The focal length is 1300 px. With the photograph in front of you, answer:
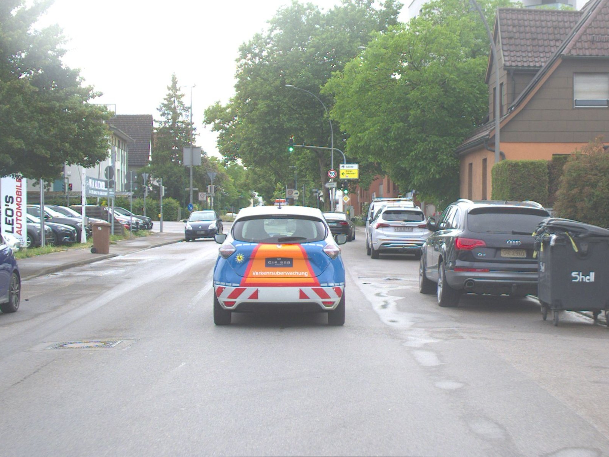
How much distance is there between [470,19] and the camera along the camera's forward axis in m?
54.2

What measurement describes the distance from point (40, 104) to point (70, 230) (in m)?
19.1

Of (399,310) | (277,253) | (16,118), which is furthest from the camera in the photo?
(16,118)

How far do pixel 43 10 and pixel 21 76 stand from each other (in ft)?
13.7

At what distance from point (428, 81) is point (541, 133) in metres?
9.66

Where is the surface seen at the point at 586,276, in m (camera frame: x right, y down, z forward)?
(3.82, 0.65, 17.62)

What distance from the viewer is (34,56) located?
34173 mm

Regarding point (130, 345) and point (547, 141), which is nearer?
point (130, 345)

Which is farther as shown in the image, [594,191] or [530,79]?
[530,79]

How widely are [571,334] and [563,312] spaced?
0.72 m

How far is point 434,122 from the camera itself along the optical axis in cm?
5125

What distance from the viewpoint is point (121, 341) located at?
51.6ft

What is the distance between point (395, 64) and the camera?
167 ft

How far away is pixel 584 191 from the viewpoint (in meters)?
35.4

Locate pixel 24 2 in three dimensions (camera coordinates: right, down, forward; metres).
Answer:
(-6.67, -5.35, 31.19)

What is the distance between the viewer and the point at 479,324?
18.4 m

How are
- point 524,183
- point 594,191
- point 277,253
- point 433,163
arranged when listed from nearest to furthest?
point 277,253 < point 594,191 < point 524,183 < point 433,163

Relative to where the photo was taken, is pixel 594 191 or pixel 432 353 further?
pixel 594 191

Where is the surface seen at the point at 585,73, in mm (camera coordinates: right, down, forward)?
(9146, -4990, 42236)

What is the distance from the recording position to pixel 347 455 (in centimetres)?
822

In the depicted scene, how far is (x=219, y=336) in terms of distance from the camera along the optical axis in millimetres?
15948

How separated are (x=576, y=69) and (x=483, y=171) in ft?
26.7

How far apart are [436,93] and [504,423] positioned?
135 ft
